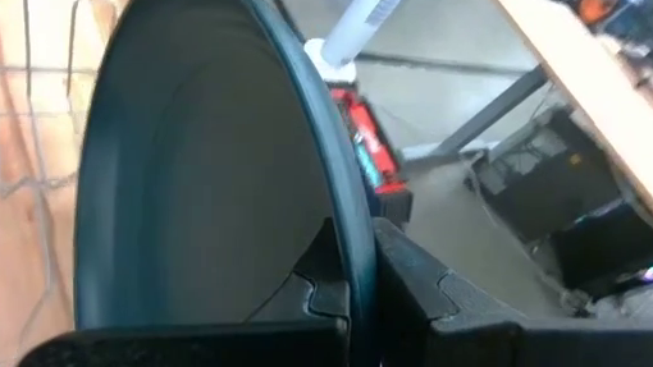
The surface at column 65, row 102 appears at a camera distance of 36.0 cm.
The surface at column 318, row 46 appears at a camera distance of 199.6 cm.
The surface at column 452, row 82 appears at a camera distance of 263.2 cm.
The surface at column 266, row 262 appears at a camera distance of 14.8 cm.
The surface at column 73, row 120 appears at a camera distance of 35.5 cm.
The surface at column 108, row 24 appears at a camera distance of 42.5 cm.
